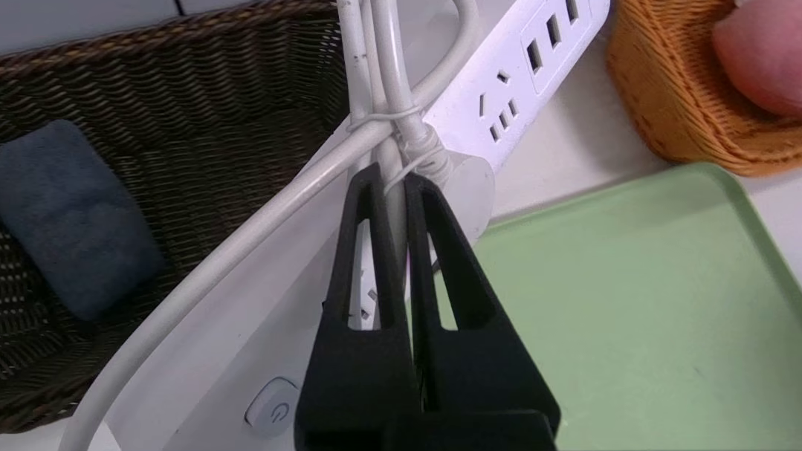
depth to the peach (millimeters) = 404
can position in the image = not in the image
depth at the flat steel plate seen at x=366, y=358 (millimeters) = no flat steel plate visible
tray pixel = x=658, y=315
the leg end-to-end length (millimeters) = no leg in this image
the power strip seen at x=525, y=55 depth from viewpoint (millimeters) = 206
